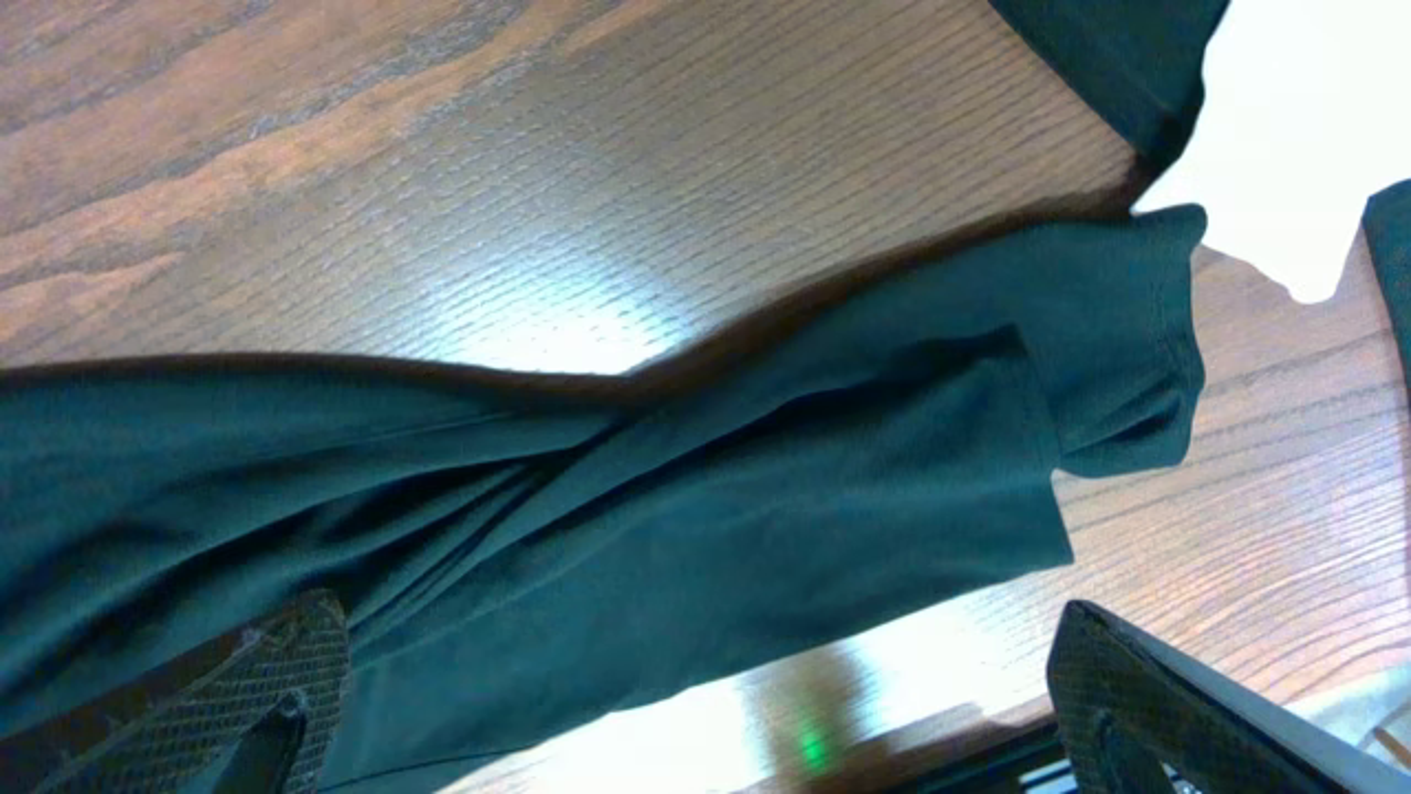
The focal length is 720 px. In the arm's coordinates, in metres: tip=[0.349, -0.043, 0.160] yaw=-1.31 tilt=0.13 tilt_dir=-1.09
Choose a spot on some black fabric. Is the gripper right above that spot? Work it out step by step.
Black fabric: at (580, 552)
Going straight down, the gripper lands at: (639, 302)
Gap right in the picture ≈ -0.025 m
Gap up in the picture ≈ -0.095 m
Picture right, in the arm's axes = (cos(yaw), sin(yaw)) = (cos(-1.31), sin(-1.31)) = (0.258, -0.966)
Picture up, in the arm's axes = (-sin(yaw), cos(yaw)) = (0.966, 0.258)
Move = gap right × picture right + gap up × picture up = -0.025 × (0.258, -0.966) + (-0.095) × (0.966, 0.258) = (-0.098, 0.000) m
Goal = tip + move = (0.349, -0.043) + (-0.098, 0.000) = (0.251, -0.043) m
Distance to move = √((-0.098)² + 0.000²) = 0.098 m
Lined up (within 0.02 m)? 0.098 ≥ 0.02, so no
